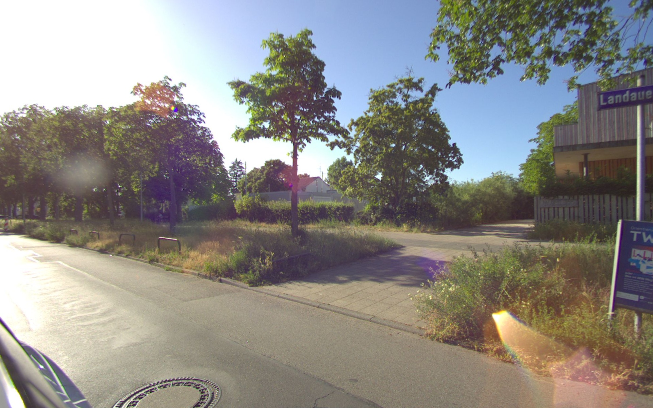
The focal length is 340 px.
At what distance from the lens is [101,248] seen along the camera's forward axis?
14.2 meters

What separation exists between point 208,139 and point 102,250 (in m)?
6.59

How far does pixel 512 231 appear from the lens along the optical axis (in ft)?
50.2

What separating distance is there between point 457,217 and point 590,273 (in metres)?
12.0

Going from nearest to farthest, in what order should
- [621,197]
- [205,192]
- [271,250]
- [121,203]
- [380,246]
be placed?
[271,250] < [380,246] < [621,197] < [205,192] < [121,203]

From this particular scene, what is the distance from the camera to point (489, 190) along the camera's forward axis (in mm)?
21537

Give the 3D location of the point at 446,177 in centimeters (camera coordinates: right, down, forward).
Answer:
(606, -118, 1645)

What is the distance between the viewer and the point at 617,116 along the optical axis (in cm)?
1704

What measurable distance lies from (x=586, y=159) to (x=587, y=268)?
13.1 metres

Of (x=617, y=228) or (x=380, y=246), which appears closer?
(x=380, y=246)

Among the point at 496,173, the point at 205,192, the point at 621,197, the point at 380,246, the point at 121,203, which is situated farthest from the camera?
the point at 121,203

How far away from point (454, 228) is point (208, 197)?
29172mm

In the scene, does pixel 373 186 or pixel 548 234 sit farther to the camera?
pixel 373 186

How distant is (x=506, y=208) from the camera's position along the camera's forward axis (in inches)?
887

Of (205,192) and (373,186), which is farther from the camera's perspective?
(205,192)

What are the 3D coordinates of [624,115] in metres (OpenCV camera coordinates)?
(15.07, -4.20, 16.86)

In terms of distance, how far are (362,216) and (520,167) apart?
130 ft

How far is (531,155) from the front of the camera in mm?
50269

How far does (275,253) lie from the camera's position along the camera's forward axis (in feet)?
27.9

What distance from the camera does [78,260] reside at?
11.6 meters

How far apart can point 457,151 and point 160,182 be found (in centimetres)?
3014

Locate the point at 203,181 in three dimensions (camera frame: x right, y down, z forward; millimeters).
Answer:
(-13609, -2402, 39285)

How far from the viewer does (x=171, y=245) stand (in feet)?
38.6
